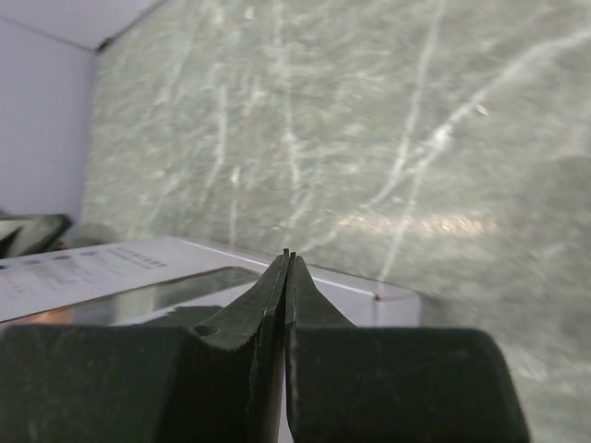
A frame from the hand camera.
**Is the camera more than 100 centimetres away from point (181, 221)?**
no

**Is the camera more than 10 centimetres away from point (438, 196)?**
yes

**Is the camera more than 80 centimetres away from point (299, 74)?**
no

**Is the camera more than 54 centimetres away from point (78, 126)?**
yes

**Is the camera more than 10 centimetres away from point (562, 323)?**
yes

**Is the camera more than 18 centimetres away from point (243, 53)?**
yes

